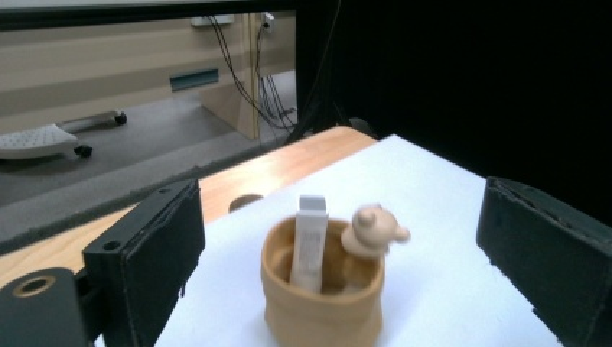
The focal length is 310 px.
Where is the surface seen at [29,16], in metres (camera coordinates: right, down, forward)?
(-0.592, -0.336, 0.667)

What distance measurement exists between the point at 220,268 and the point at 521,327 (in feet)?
0.80

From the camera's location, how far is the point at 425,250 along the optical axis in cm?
29.7

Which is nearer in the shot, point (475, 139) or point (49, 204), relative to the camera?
point (475, 139)

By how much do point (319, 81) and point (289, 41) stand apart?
0.35m

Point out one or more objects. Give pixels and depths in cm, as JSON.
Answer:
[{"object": "white tube", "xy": [309, 245], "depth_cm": 18.5}, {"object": "cup", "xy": [322, 304], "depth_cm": 16.9}]

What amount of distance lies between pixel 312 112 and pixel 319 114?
45 mm

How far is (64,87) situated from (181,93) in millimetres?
399

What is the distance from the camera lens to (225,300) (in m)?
0.25

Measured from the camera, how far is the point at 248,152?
5.245ft

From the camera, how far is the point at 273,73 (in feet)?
5.12

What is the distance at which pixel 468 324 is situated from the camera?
0.783 feet

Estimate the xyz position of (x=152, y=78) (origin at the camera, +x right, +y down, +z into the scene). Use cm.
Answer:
(-60.2, -37.0, 121.7)

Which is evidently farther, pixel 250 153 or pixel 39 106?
pixel 250 153

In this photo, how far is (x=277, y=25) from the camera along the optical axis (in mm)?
1439

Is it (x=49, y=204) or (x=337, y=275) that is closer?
(x=337, y=275)

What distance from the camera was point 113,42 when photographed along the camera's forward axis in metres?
1.07

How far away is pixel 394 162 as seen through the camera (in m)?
0.42
